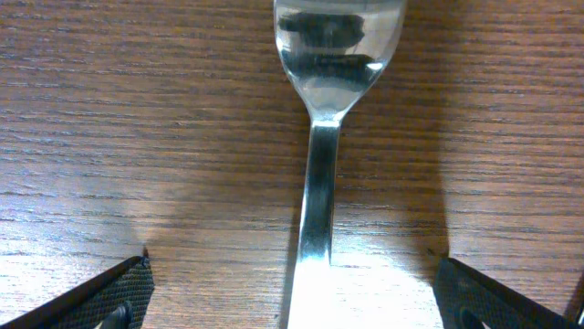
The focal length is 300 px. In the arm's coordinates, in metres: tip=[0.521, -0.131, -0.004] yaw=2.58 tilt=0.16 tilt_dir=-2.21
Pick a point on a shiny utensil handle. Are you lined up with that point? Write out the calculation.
Shiny utensil handle: pixel (308, 302)
Where the gripper would land: (288, 268)
Error right in the picture: about 0.006 m
Error up in the picture: about -0.014 m
Picture right, in the arm's axes = (cos(yaw), sin(yaw)) = (cos(2.58), sin(2.58)) = (-0.846, 0.533)
Picture up, in the arm's axes = (-sin(yaw), cos(yaw)) = (-0.533, -0.846)
Move = error right * picture right + error up * picture up = 0.006 * (-0.846, 0.533) + (-0.014) * (-0.533, -0.846) = (0.002, 0.015) m
New position = tip + move = (0.521, -0.131) + (0.002, 0.015) = (0.523, -0.116) m
Distance to move = sqrt(0.002^2 + 0.015^2) = 0.015 m
Lined up (within 0.02 m)? 0.015 < 0.02, so yes
